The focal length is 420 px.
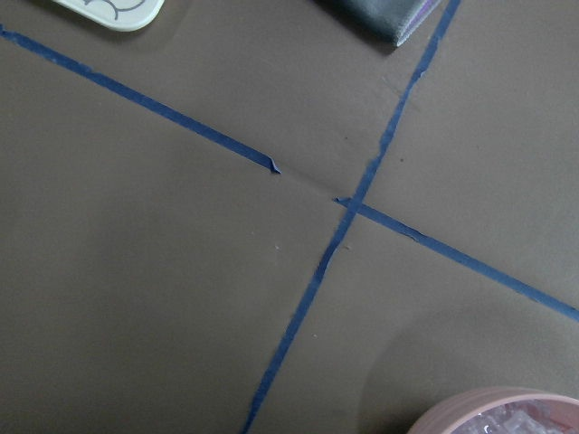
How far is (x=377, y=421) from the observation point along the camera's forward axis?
0.371 metres

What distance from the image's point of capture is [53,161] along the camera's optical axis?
36.2 cm

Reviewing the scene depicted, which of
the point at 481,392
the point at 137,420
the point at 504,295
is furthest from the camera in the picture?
the point at 504,295

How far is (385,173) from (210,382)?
0.796 feet

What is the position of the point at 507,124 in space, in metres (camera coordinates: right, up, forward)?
(0.204, 0.086, 0.393)

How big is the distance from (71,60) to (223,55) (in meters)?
0.134

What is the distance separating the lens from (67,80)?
36.6 cm

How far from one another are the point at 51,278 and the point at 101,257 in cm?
4.5

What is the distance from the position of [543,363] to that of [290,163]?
29.7cm

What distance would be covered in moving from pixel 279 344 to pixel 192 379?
80 millimetres

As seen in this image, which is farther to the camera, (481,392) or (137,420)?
(137,420)

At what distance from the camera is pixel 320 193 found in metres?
0.378

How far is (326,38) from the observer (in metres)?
0.385

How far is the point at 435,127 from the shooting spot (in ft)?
1.274

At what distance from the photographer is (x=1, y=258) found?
0.355 meters

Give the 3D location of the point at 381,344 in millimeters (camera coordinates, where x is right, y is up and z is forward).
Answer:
(81, -115, 375)

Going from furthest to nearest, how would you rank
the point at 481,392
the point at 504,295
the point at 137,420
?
the point at 504,295, the point at 137,420, the point at 481,392

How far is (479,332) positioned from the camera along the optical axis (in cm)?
38.2

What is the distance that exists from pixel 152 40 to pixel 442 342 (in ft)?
1.237

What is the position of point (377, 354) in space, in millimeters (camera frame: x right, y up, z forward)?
(78, -125, 374)

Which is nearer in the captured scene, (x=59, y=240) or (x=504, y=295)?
(x=59, y=240)

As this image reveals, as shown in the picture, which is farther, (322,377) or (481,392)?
(322,377)

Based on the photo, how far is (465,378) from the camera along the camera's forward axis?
378 millimetres
